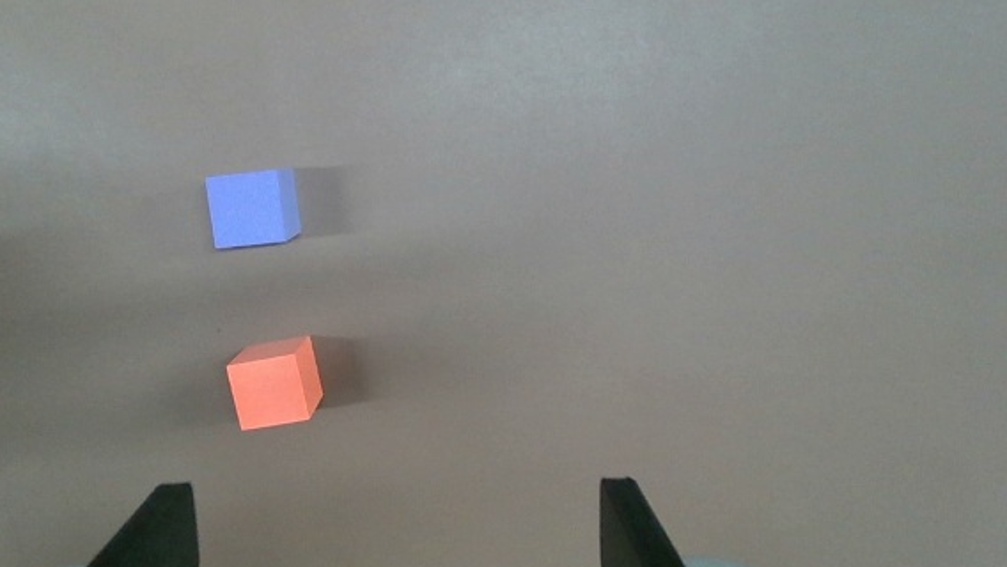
Along the image's vertical axis, the orange block located at x=275, y=381 is displaced from the sky-blue block located at x=252, y=204 in this direction: down.
For the sky-blue block located at x=252, y=204 to be centred across the width of the image, it must move to the right.
To reach the horizontal middle of the picture, the orange block located at x=275, y=381 must slide right.
